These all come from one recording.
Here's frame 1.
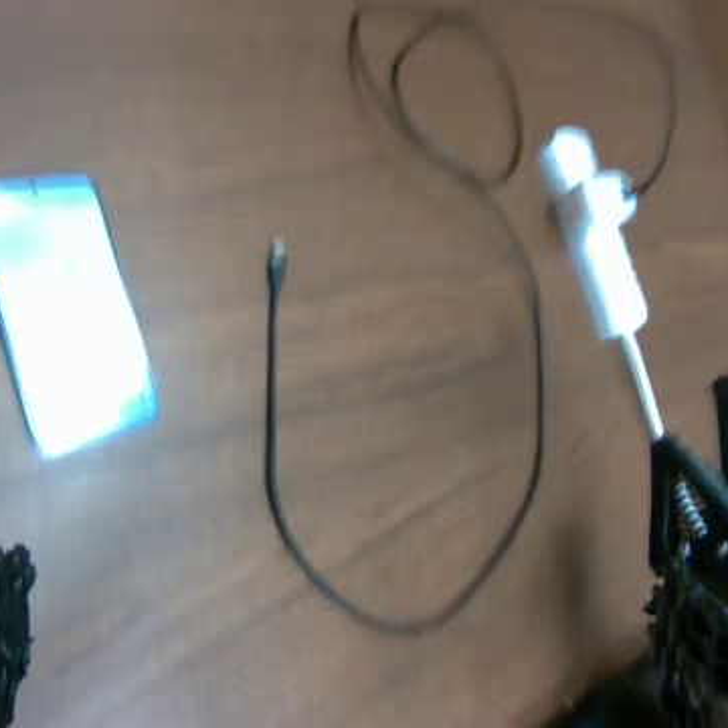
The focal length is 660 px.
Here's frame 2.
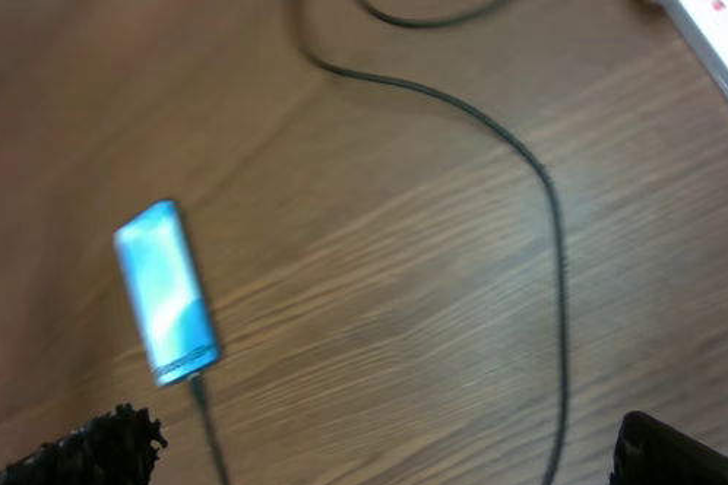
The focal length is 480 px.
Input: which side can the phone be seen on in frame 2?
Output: left
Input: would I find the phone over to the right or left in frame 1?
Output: left
